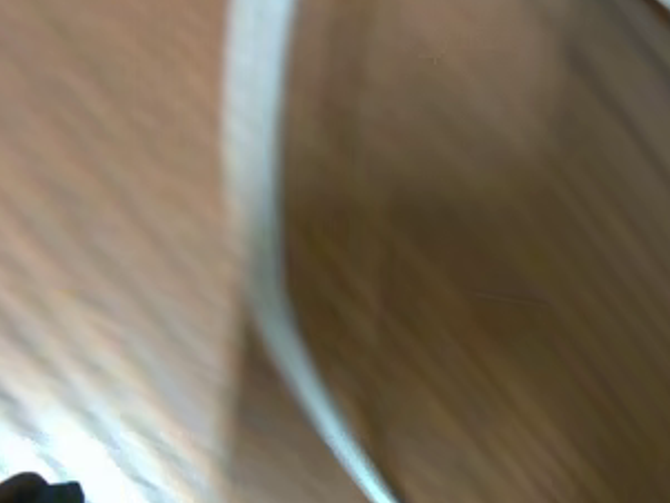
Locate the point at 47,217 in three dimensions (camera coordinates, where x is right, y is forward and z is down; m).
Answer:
(-0.060, 0.159, -0.007)

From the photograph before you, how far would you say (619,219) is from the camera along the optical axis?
0.165 m

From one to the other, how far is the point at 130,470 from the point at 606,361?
109mm

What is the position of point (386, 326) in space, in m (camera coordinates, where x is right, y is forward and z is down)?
(0.012, 0.161, 0.017)

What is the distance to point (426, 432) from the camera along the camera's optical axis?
0.161 meters

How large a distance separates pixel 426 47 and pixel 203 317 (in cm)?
7.8

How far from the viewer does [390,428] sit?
16.0 cm

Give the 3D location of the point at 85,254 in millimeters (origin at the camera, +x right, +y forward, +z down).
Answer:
(-52, 159, 1)

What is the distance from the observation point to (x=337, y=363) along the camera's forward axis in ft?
0.526

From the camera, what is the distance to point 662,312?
16.4cm

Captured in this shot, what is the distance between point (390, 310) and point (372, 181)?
29 mm

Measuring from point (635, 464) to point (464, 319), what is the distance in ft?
0.176

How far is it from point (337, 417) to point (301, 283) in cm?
3.0

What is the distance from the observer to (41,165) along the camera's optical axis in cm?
16.0

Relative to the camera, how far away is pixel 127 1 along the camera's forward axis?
0.531 ft

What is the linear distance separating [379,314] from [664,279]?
0.068 m

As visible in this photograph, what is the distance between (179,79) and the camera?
0.162 meters

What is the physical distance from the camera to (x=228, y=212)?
16.1 centimetres
